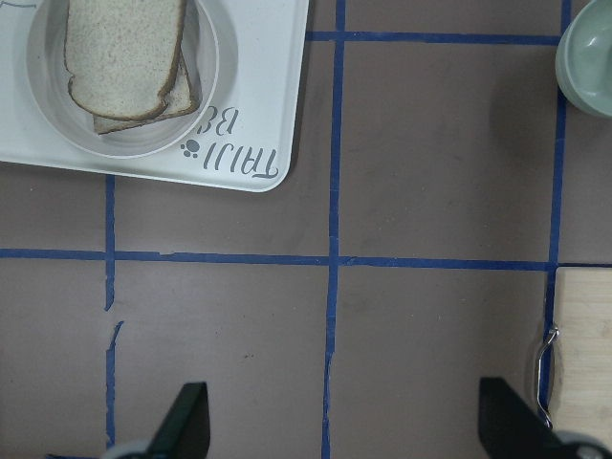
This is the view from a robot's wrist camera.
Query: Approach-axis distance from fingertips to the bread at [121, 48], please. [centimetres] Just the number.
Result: 29.5
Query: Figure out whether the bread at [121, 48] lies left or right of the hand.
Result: left
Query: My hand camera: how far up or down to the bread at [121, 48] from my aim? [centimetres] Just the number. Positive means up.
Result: 20.3
